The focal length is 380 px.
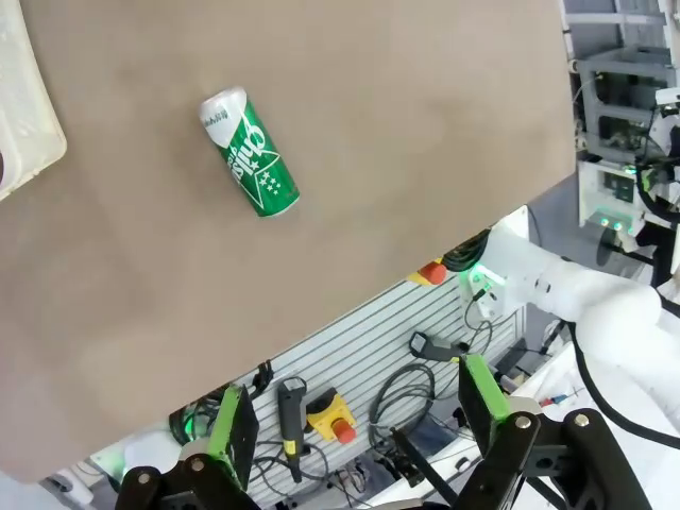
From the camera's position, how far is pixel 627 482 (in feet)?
0.210

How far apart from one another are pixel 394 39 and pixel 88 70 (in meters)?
0.384

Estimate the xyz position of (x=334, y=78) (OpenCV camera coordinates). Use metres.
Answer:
(-0.016, -0.246, 0.437)

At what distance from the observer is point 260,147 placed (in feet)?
1.204

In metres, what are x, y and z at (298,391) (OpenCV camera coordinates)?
(-0.094, 0.223, 0.708)

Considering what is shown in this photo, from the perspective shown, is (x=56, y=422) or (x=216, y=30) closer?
(x=216, y=30)

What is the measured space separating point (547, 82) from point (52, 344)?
3.287 ft

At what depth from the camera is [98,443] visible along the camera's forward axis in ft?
1.474

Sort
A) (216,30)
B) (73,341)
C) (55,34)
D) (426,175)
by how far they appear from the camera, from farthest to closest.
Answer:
(426,175), (73,341), (216,30), (55,34)

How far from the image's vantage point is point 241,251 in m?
0.475

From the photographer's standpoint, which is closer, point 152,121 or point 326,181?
point 152,121

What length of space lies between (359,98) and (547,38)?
52.1 cm

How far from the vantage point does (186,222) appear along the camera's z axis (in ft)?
1.361

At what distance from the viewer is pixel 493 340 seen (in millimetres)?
1111

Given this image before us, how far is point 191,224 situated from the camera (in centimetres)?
42.0

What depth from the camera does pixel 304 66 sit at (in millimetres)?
408

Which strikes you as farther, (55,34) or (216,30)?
(216,30)

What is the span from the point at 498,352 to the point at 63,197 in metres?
1.183

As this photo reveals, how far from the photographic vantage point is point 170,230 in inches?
16.07

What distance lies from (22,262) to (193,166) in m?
0.228

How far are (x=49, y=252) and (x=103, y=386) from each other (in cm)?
20.0

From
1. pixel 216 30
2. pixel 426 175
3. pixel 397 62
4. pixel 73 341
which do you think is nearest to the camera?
pixel 216 30

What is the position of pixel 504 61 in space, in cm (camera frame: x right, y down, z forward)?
(29.0, -39.4, 59.1)
